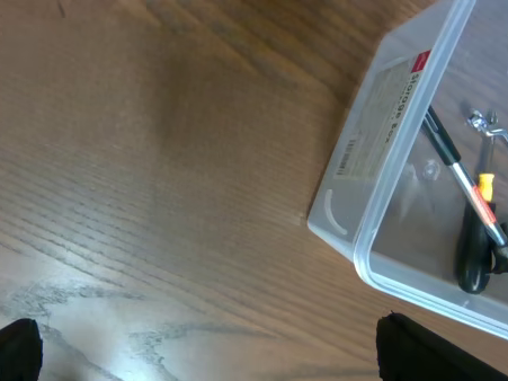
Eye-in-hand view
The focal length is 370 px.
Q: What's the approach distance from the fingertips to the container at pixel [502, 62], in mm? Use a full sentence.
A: Counting only the direction the gripper points, the container at pixel [502, 62] is ahead of the jaw tips by 249 mm.
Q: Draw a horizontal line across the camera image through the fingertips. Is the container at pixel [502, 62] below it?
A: No.
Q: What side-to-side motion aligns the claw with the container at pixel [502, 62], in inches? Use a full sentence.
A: Laterally, the container at pixel [502, 62] lies away from the gripper tips by 9.1 in to the right.
